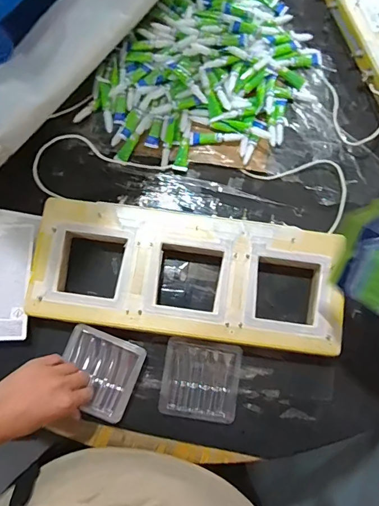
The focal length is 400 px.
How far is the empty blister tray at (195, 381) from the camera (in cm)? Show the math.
Opposite edges: (205, 343), (195, 419)
Actual span ≈ 10.6 cm
Span in pixels = √((205 − 195)² + (419 − 343)²) = 77 px
Depth = focal length × actual span ÷ span in pixels = 400 × 10.6 ÷ 77 = 55.1 cm
